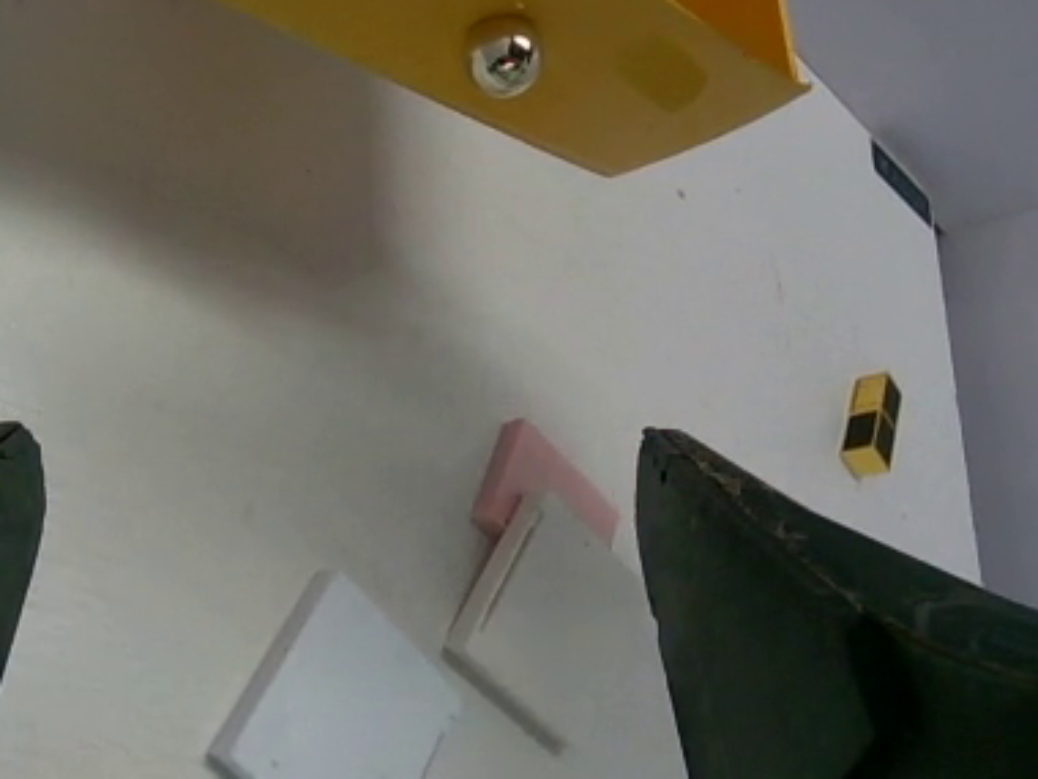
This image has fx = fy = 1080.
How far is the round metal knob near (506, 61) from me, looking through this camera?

296 mm

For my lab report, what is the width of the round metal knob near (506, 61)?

20 mm

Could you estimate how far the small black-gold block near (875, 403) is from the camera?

702 mm

